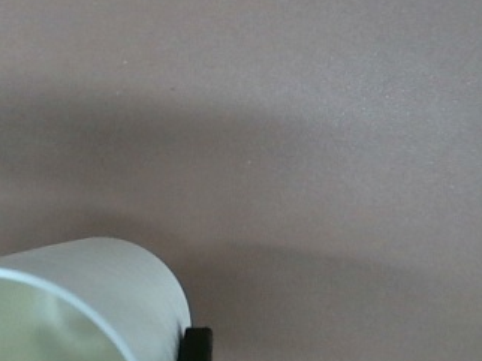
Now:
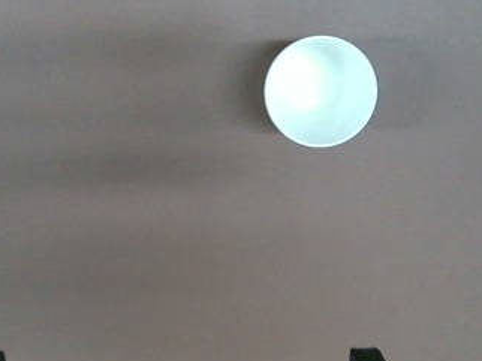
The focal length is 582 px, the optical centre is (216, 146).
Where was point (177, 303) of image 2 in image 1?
out of view
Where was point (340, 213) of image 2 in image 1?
out of view
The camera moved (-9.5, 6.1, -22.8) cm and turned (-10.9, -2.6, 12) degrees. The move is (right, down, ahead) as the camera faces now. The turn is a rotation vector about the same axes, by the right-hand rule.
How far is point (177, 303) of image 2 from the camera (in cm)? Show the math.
Match in image 1: out of view, so can't triangulate
Depth ≈ 53.6 cm
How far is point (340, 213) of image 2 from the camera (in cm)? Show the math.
Match in image 1: out of view, so can't triangulate
Depth ≈ 50.1 cm
